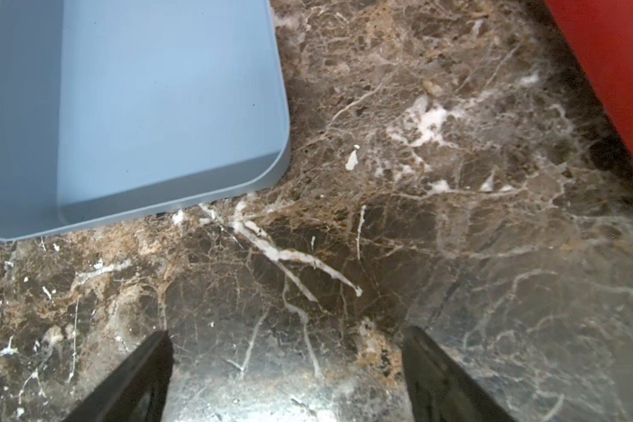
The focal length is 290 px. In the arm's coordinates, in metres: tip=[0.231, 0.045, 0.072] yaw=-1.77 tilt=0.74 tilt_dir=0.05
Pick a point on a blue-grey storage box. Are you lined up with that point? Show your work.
Blue-grey storage box: pixel (137, 113)
Spot straight below the gripper: (314, 312)
Error right in the picture ≈ -0.123 m
Error up in the picture ≈ 0.118 m
Picture right, in the arm's axes = (cos(yaw), sin(yaw)) = (cos(-1.77), sin(-1.77)) = (-0.198, -0.980)
Picture up, in the arm's axes = (-sin(yaw), cos(yaw)) = (0.980, -0.198)
Move = error right × picture right + error up × picture up = -0.123 × (-0.198, -0.980) + 0.118 × (0.980, -0.198) = (0.140, 0.097) m
Goal = tip + move = (0.231, 0.045) + (0.140, 0.097) = (0.371, 0.142) m
Distance to move = √(0.140² + 0.097²) = 0.170 m
Lined up (within 0.02 m)? 0.170 ≥ 0.02, so no
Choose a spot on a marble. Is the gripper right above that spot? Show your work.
Marble: pixel (460, 210)
Spot straight below the gripper: (314, 312)
Error right in the picture ≈ 0.079 m
Error up in the picture ≈ 0.051 m
Picture right, in the arm's axes = (cos(yaw), sin(yaw)) = (cos(-1.77), sin(-1.77)) = (-0.198, -0.980)
Picture up, in the arm's axes = (-sin(yaw), cos(yaw)) = (0.980, -0.198)
Move = error right × picture right + error up × picture up = 0.079 × (-0.198, -0.980) + 0.051 × (0.980, -0.198) = (0.034, -0.088) m
Goal = tip + move = (0.231, 0.045) + (0.034, -0.088) = (0.265, -0.043) m
Distance to move = √(0.034² + (-0.088)²) = 0.094 m
Lined up (within 0.02 m)? 0.094 ≥ 0.02, so no
